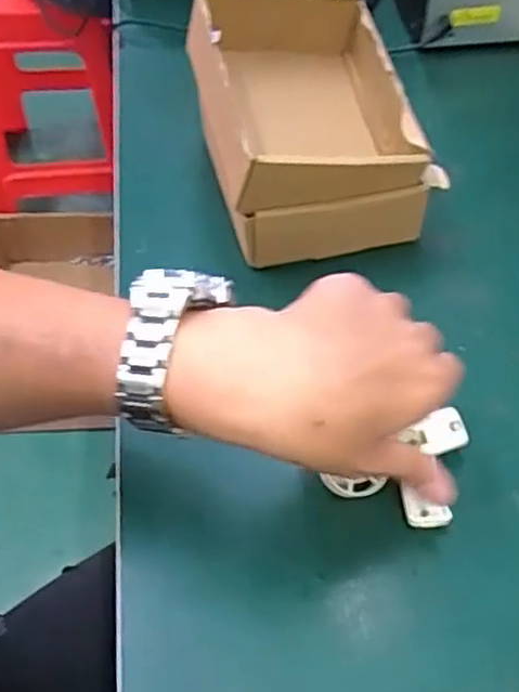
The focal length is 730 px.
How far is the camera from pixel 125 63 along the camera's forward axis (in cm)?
72.6

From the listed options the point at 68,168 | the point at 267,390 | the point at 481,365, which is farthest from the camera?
the point at 68,168

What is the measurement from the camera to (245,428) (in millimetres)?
307

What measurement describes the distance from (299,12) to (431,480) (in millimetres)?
375

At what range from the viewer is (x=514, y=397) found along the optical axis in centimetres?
47.5

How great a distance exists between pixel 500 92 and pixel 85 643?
0.582 m

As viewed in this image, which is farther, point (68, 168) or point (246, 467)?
point (68, 168)

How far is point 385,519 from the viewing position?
0.417 metres

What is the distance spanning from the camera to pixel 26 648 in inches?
20.70

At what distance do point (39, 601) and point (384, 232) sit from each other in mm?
384

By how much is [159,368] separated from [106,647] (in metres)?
0.292

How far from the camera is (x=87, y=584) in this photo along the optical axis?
559 mm

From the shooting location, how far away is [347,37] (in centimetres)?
57.7

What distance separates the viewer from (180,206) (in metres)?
0.741

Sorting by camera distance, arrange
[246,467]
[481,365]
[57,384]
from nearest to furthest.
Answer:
[57,384]
[246,467]
[481,365]

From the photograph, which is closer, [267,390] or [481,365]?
[267,390]

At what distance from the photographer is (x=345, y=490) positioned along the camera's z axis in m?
0.412

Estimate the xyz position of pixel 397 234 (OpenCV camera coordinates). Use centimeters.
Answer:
(10.3, -8.3, 54.4)

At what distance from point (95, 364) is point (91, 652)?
0.934 feet

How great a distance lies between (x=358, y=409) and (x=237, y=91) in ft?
1.025

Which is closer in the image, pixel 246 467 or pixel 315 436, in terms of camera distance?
pixel 315 436

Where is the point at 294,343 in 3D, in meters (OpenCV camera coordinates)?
(0.015, -0.001, 0.319)

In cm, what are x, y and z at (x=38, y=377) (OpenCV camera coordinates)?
(-10.0, 1.5, 34.0)
